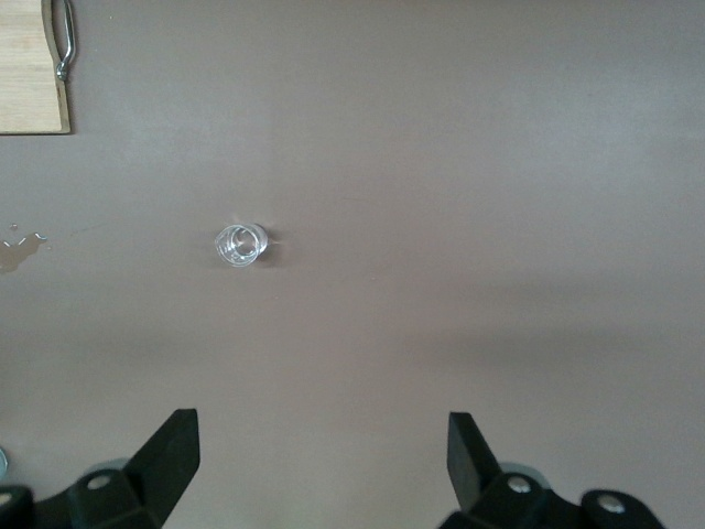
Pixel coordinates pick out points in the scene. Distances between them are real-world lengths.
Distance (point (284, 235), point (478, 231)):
0.248 m
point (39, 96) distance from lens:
0.500 m
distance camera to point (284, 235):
0.548 m
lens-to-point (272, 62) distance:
0.509 m
